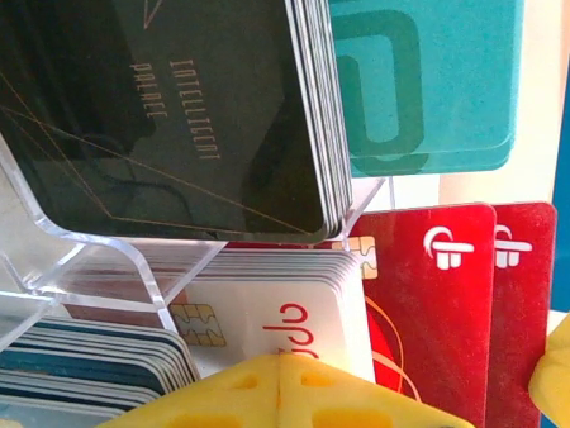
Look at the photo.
Pushing the red card near <430, 290> leftward: does that bring it nearer the image centre? Answer: yes
From the point of view of a person staring straight into this camera, is the red card near <430, 290> toward their left or right? Answer: left
